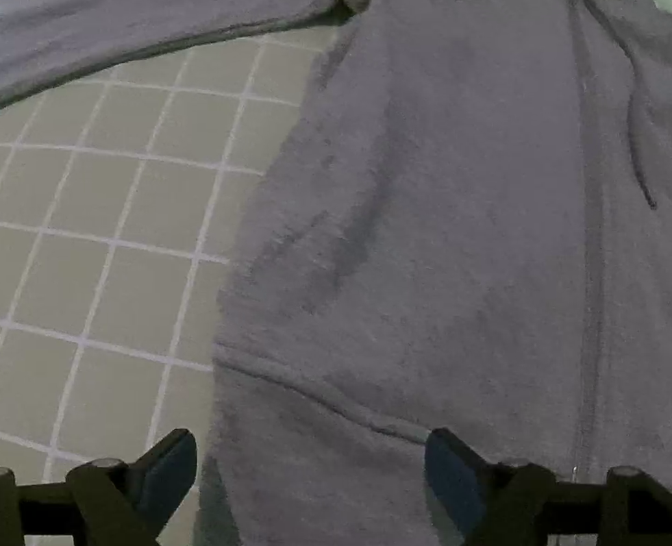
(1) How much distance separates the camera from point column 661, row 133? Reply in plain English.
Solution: Maybe 288 mm.
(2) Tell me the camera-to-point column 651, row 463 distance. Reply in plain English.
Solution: Roughly 198 mm.
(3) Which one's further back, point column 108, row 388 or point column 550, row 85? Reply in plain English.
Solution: The farther one is point column 550, row 85.
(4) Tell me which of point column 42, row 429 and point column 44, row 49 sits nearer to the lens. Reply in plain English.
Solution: Should be point column 42, row 429.
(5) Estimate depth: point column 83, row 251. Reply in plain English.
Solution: Its depth is about 205 mm.
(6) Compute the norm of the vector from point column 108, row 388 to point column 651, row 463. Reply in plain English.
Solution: I'd say 247 mm.
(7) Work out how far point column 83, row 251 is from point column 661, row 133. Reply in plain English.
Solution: Around 354 mm, point to point.
